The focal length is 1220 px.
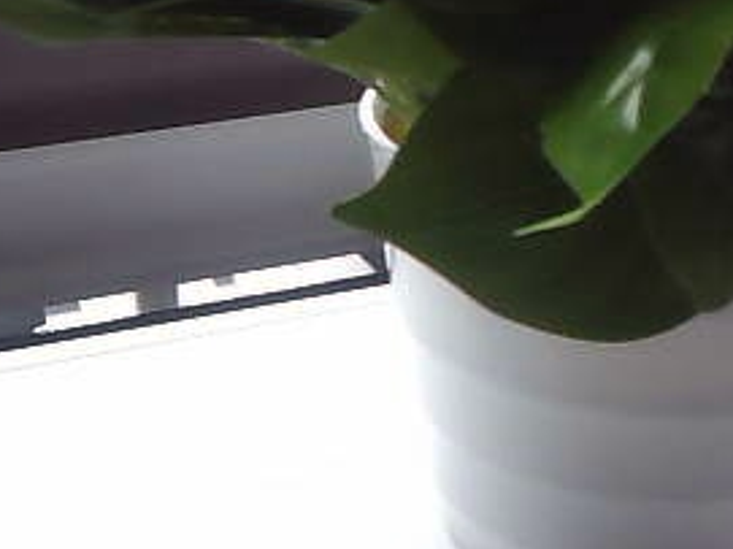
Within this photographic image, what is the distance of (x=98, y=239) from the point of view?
59.2 centimetres

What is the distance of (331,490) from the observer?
398mm

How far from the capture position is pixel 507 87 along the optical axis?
20.9 centimetres

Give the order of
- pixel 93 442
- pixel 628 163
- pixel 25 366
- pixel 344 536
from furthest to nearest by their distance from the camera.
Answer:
pixel 25 366 → pixel 93 442 → pixel 344 536 → pixel 628 163

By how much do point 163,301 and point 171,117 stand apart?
0.296 feet

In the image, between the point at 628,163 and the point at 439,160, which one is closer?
the point at 628,163

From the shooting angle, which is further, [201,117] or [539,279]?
[201,117]

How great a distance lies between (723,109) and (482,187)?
40 millimetres

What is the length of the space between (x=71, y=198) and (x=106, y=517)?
23.1cm

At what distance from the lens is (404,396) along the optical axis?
45.3cm

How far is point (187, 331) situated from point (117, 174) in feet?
0.379

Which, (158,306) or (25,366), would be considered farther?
(158,306)

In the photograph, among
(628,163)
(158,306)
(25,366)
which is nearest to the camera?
(628,163)

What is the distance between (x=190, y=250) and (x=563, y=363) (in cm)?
34.7

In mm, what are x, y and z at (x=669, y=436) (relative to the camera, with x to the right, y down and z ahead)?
(72, 39, 299)

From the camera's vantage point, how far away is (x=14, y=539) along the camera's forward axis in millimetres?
377

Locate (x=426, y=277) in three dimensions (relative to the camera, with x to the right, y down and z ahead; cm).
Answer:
(1.5, 0.1, 31.4)

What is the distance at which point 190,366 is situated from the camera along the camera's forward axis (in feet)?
1.570

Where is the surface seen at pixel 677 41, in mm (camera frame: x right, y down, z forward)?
(44, -33, 180)

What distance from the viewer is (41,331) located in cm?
56.5

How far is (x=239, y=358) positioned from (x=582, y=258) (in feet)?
0.949

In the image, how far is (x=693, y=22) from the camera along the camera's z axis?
0.180 m

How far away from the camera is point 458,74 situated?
21.2 cm
